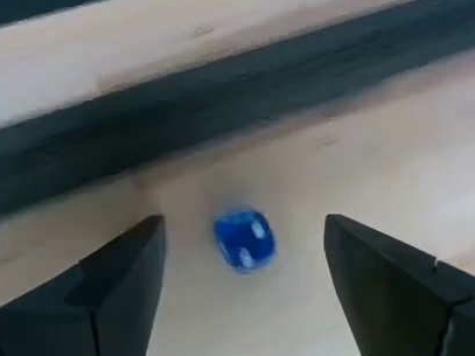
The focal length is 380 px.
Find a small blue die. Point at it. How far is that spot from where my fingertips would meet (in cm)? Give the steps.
Where the fingertips would meet: pixel (250, 230), depth ≈ 11.0 cm
Small blue die: pixel (245, 238), depth ≈ 10.8 cm
Ahead = object depth − fingertip depth = 10.8 − 11.0 = -0.2 cm
Right of the fingertips ≈ -0.2 cm
Down from the fingertips ≈ 0.2 cm
Distance = √(ahead² + right² + down²) = √((-0.2)² + (-0.2)² + 0.2²) = 0.3 cm
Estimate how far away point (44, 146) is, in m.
0.086
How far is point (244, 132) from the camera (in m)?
0.112
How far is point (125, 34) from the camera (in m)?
0.093
